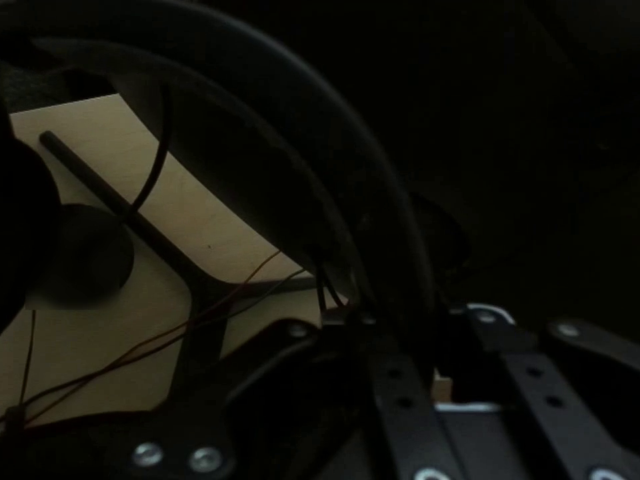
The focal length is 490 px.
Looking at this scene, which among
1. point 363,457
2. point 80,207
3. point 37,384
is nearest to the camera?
point 363,457

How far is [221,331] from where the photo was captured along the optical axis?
2.042ft

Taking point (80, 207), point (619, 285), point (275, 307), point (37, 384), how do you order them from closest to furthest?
point (619, 285)
point (37, 384)
point (80, 207)
point (275, 307)

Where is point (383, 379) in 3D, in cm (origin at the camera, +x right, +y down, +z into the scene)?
(1.2, 2.7, 9.4)

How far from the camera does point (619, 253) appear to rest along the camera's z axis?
35.5cm

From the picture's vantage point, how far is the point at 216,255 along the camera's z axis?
0.669 m

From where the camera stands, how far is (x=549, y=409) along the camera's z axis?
0.087 metres

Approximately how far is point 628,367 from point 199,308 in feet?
1.857

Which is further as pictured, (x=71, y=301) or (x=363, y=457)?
(x=71, y=301)

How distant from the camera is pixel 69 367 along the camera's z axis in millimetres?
525

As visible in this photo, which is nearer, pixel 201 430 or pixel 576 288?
pixel 201 430

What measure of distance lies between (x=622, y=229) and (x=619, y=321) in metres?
0.108

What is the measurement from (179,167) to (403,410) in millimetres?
635

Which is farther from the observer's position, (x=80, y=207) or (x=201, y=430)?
(x=80, y=207)

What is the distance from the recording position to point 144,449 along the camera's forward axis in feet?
0.267

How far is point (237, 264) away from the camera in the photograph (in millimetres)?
685

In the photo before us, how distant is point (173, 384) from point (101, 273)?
0.157m

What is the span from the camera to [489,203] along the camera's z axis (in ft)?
1.105

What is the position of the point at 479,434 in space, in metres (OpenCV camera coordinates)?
(0.029, 0.035, 0.089)

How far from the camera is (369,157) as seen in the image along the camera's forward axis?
0.122 meters

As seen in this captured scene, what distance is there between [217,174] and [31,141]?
238mm

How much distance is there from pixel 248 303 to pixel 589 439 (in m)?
0.613

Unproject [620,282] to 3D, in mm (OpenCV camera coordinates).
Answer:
(227, 32, 375)
